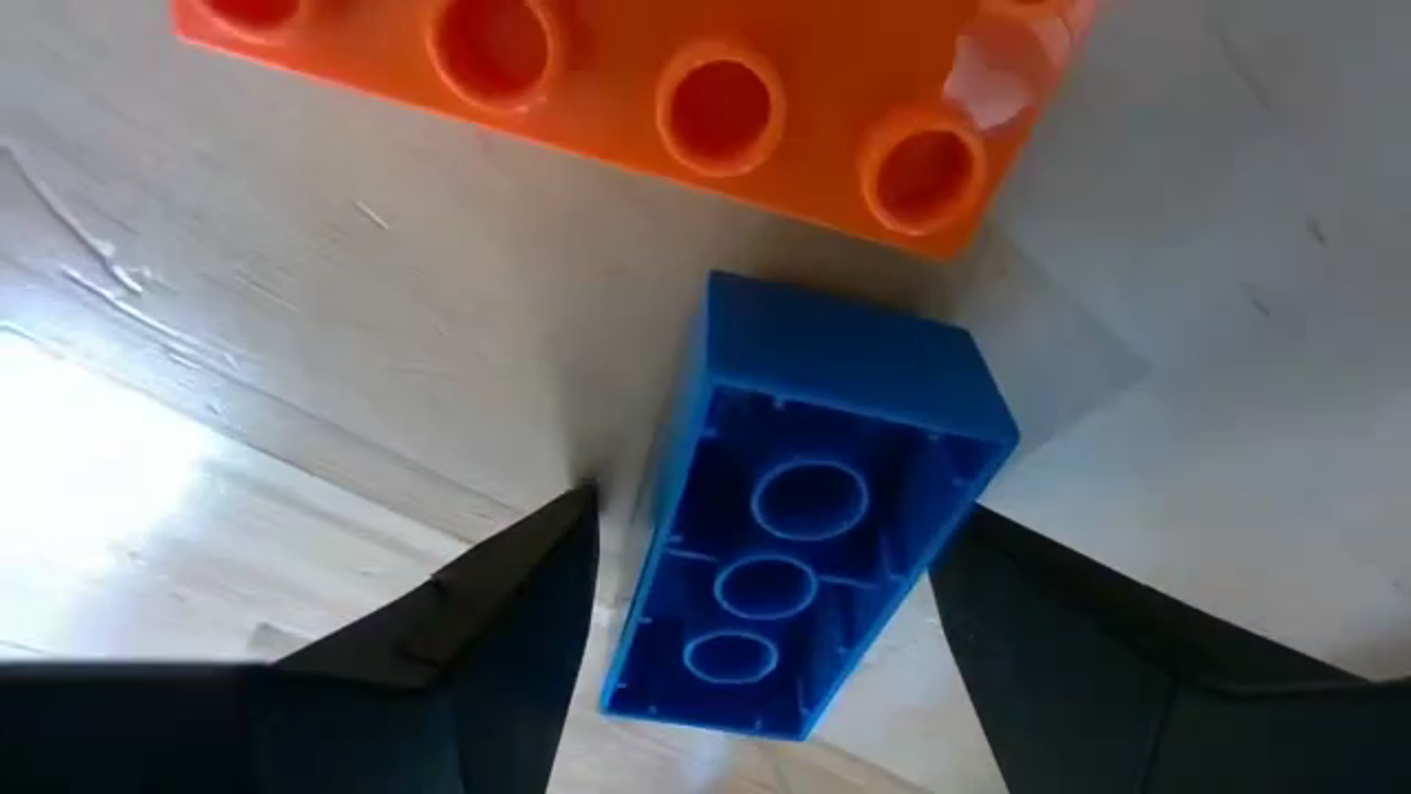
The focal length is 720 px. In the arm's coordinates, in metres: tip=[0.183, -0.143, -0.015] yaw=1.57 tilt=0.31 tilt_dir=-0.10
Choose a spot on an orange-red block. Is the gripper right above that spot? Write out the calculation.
Orange-red block: pixel (640, 80)
Spot straight below the gripper: (776, 528)
Error right in the image ≈ -0.015 m
Error up in the image ≈ 0.069 m
Image right, in the arm's axes = (cos(yaw), sin(yaw)) = (cos(1.57), sin(1.57)) = (0.001, 1.000)
Image up, in the arm's axes = (-sin(yaw), cos(yaw)) = (-1.000, 0.001)
Move = error right × image right + error up × image up = -0.015 × (0.001, 1.000) + 0.069 × (-1.000, 0.001) = (-0.069, -0.015) m
New position = tip + move = (0.183, -0.143) + (-0.069, -0.015) = (0.114, -0.158) m
Length of the move = √((-0.069)² + (-0.015)²) = 0.071 m
Lined up (within 0.02 m)? 0.071 ≥ 0.02, so no
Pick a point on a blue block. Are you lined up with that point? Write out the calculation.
Blue block: pixel (805, 519)
Spot straight below the gripper: (776, 528)
Error right in the image ≈ 0.001 m
Error up in the image ≈ 0.021 m
Image right, in the arm's axes = (cos(yaw), sin(yaw)) = (cos(1.57), sin(1.57)) = (0.001, 1.000)
Image up, in the arm's axes = (-sin(yaw), cos(yaw)) = (-1.000, 0.001)
Move = error right × image right + error up × image up = 0.001 × (0.001, 1.000) + 0.021 × (-1.000, 0.001) = (-0.021, 0.001) m
New position = tip + move = (0.183, -0.143) + (-0.021, 0.001) = (0.162, -0.142) m
Length of the move = √((-0.021)² + 0.001²) = 0.021 m
Lined up (within 0.02 m)? 0.021 ≥ 0.02, so no
